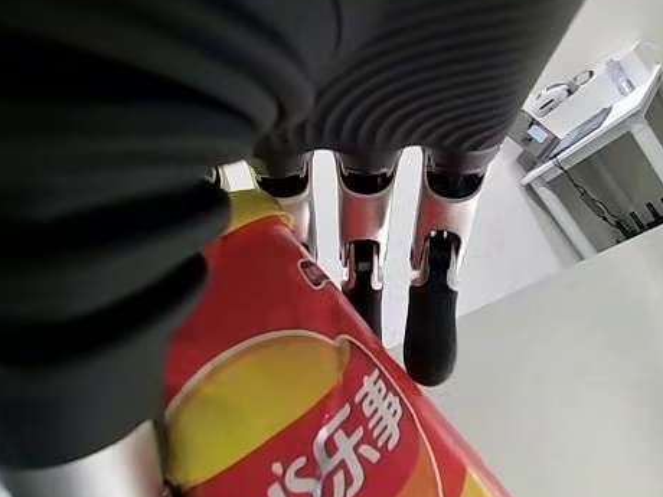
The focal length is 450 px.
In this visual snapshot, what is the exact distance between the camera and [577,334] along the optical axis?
39.8 centimetres

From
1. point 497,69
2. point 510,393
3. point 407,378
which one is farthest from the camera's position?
point 510,393

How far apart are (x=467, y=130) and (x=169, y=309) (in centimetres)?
6.4

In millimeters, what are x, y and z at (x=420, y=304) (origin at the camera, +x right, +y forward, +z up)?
(27, 138, -17)

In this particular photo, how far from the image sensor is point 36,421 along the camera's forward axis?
0.06 meters

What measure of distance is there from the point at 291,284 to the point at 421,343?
0.06m

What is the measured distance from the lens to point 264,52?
5.8cm

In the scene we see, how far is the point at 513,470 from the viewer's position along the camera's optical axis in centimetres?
30.1

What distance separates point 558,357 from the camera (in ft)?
1.27

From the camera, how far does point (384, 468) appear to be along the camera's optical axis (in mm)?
84

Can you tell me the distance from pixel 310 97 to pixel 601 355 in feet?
1.20

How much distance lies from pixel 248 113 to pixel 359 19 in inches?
0.72

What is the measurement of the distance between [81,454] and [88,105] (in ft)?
0.15

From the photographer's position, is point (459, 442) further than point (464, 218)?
No

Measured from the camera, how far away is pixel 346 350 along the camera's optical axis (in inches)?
3.63

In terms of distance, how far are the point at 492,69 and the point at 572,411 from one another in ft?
1.03

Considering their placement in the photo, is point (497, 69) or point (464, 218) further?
point (464, 218)

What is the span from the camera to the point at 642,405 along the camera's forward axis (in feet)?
0.89

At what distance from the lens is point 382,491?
0.08m

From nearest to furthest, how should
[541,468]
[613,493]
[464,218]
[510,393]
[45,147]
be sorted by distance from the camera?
[45,147]
[464,218]
[613,493]
[541,468]
[510,393]

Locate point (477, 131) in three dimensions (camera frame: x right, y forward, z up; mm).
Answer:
(29, 91, 22)

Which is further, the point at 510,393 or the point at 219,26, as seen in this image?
the point at 510,393

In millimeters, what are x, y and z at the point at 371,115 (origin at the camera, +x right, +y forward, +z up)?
(7, 84, 23)
